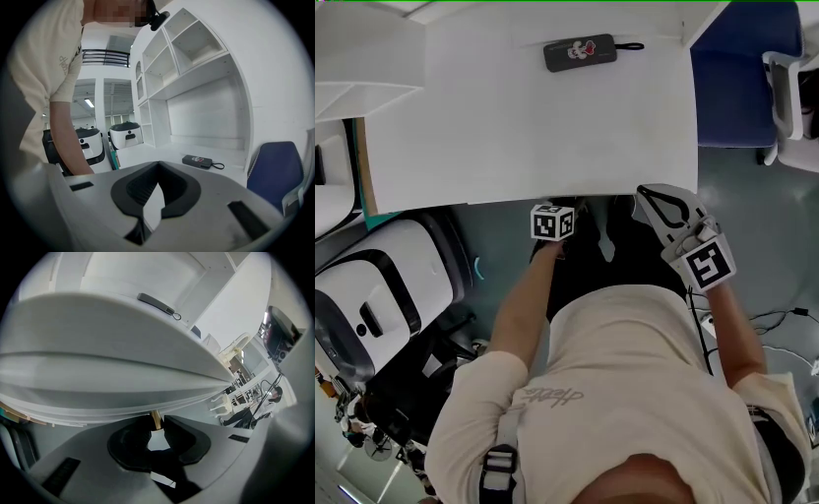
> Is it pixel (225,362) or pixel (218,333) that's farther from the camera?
pixel (225,362)
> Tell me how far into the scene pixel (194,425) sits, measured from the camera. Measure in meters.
0.065
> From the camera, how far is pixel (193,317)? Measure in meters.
0.351
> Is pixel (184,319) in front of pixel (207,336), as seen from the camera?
yes
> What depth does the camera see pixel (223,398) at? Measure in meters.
1.156
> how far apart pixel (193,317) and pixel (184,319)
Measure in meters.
0.074
